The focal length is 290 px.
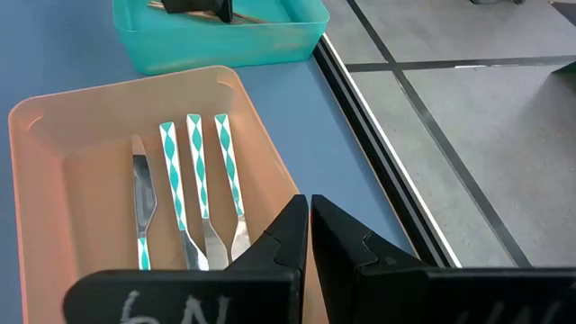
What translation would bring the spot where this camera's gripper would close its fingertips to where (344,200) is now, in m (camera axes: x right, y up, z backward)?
(0.052, -0.023, -0.207)

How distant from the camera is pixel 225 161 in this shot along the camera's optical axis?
309 millimetres

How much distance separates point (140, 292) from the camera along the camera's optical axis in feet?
0.110

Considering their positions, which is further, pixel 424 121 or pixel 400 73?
pixel 400 73

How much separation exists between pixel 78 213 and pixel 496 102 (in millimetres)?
2206

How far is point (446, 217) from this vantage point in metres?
1.303

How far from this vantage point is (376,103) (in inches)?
62.83

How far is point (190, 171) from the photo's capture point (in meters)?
0.300

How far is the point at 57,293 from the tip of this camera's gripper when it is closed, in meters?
0.205

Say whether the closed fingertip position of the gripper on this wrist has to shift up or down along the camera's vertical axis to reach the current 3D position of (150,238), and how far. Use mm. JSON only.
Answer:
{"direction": "down", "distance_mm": 50}

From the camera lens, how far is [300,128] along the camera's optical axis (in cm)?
35.9

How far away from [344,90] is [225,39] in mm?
164

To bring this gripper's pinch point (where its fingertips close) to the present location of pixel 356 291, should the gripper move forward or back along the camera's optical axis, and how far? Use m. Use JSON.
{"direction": "back", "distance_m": 0.047}

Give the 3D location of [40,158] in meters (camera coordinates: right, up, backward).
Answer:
(-0.209, 0.003, -0.247)

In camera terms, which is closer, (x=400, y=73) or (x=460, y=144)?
(x=460, y=144)

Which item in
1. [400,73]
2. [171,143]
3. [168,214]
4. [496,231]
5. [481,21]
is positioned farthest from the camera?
[481,21]

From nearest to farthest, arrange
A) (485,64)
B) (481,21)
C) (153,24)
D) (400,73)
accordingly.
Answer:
(153,24), (400,73), (485,64), (481,21)

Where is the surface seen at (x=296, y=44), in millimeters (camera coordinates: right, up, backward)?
(15, 163, -406)

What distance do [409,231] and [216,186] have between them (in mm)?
206

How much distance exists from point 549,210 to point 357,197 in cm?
168.0

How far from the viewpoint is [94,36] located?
380 mm

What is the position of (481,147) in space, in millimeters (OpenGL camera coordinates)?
(1064, 81, -1581)

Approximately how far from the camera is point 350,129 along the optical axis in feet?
1.222

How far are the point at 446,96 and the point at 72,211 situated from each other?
6.374ft

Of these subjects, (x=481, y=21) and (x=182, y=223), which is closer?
(x=182, y=223)

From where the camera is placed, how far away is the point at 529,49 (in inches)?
87.56

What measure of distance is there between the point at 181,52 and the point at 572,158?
221.5cm
